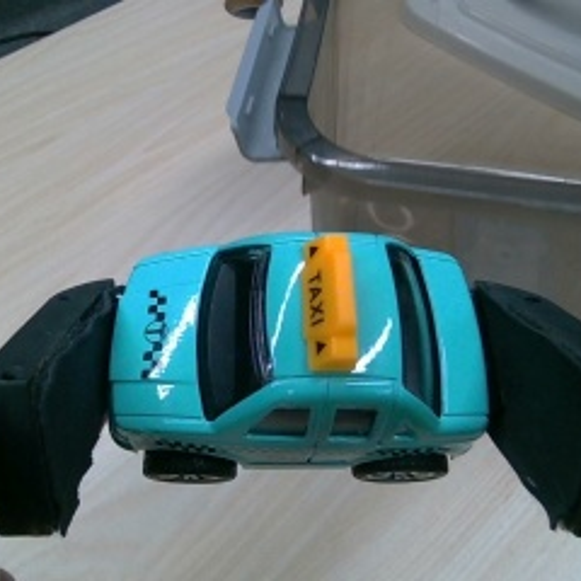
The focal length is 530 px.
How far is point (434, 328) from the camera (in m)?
0.078
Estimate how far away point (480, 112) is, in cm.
35.6
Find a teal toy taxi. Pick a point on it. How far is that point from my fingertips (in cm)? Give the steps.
Where the fingertips would meet: pixel (294, 325), depth ~ 11.4 cm
Teal toy taxi: pixel (296, 359), depth ~ 6.7 cm
Ahead = object depth - fingertip depth = 6.7 - 11.4 = -4.7 cm
Right of the fingertips ~ -0.4 cm
Down from the fingertips ~ 0.1 cm
Distance = sqrt(ahead**2 + right**2 + down**2) = sqrt((-4.7)**2 + (-0.4)**2 + 0.1**2) = 4.7 cm
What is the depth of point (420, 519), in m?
0.223
